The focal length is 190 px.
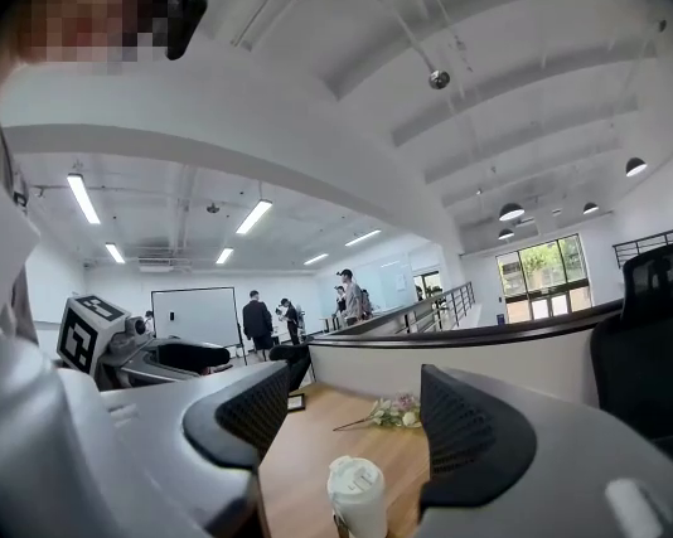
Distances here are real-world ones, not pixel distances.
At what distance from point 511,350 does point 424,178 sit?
4.483 m

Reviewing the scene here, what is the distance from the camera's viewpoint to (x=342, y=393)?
0.874 m

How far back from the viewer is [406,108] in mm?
2278

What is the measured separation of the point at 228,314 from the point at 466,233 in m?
7.507

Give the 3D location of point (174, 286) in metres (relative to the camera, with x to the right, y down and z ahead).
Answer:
(-4.709, 0.469, 4.677)

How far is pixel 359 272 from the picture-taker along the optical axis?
20.800 feet

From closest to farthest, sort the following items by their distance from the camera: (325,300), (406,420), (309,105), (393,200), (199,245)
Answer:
(406,420), (309,105), (393,200), (199,245), (325,300)

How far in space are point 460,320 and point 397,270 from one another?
2.304 metres

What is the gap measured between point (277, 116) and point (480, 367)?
1.976 metres

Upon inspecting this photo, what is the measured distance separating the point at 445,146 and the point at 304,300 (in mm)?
6014

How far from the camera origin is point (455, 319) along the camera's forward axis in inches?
150.69

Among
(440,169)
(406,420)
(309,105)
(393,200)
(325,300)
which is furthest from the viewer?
(325,300)

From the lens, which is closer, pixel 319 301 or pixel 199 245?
pixel 199 245

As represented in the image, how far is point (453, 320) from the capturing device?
12.673 ft

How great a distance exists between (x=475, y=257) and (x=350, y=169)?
20.760ft

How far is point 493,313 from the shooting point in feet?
17.695

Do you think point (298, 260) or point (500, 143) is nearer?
point (500, 143)

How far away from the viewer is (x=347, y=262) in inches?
261.58

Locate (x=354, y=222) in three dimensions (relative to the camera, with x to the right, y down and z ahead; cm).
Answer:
(55.9, -146.2, 585.7)

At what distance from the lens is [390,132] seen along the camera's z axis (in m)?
2.763

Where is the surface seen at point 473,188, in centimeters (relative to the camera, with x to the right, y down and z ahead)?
(362.0, -221.3, 419.3)

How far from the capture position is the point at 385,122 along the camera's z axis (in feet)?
8.346

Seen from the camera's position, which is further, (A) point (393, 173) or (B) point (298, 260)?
(B) point (298, 260)
